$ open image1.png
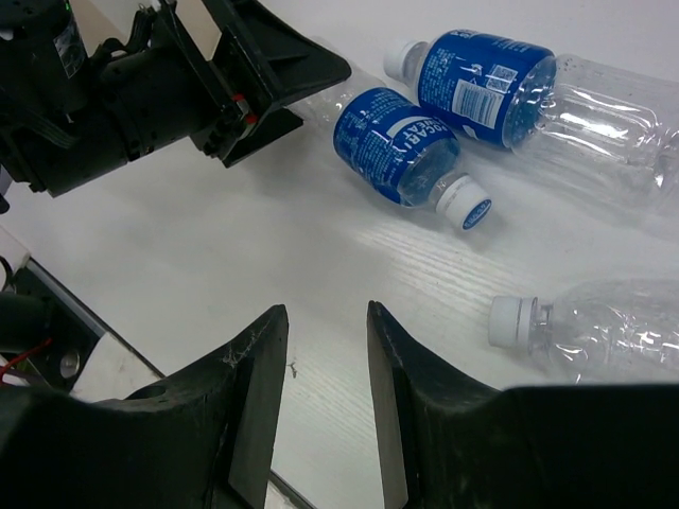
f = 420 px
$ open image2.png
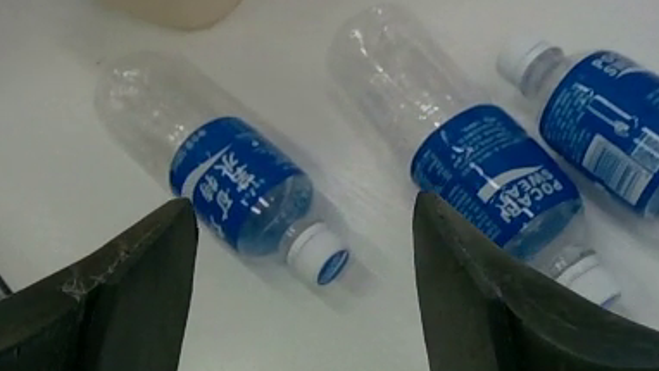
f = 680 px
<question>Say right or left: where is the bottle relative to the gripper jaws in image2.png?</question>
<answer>left</answer>
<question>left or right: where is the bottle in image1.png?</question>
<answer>right</answer>
